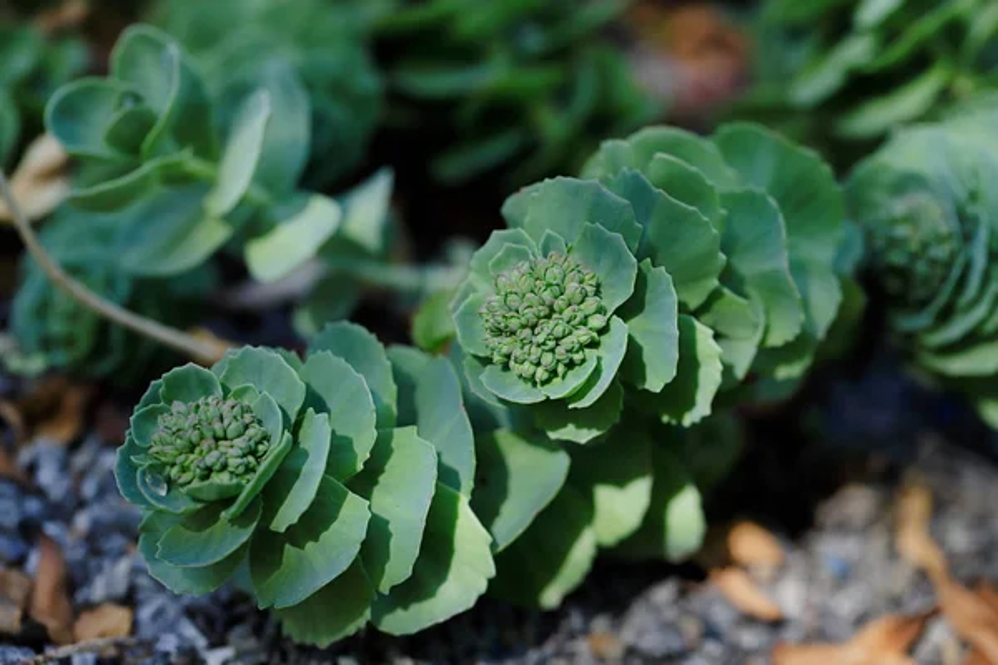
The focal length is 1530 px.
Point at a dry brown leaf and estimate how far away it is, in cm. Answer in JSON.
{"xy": [52, 594], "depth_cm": 30.6}
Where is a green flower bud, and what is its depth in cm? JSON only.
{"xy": [543, 318], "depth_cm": 27.0}
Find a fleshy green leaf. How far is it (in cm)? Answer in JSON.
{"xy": [396, 504], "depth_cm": 27.4}
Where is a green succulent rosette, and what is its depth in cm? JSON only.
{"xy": [656, 281], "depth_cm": 27.3}
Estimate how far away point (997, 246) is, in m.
0.321
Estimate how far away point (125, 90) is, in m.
0.317
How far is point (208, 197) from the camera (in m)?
0.332
